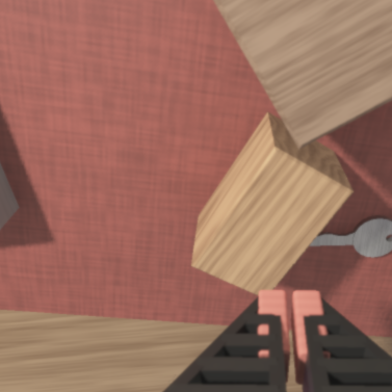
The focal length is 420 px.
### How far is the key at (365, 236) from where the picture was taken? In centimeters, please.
18.0 centimeters

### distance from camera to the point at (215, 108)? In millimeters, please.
159 millimeters

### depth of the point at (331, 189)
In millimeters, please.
134 millimeters

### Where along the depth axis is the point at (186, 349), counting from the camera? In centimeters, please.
22.7 centimeters

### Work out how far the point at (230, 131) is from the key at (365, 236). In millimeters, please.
77 millimeters

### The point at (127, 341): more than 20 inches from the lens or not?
no

